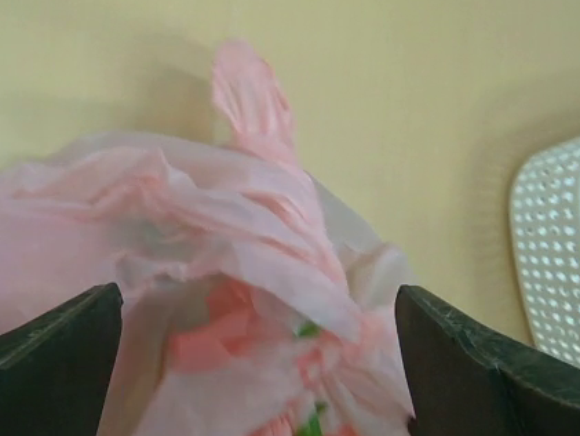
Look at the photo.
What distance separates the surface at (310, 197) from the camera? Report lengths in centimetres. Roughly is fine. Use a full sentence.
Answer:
Along the camera's viewing axis, the surface at (310, 197) is 21 centimetres out.
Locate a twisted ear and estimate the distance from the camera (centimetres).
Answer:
(251, 106), 25 centimetres
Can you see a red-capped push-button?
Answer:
No.
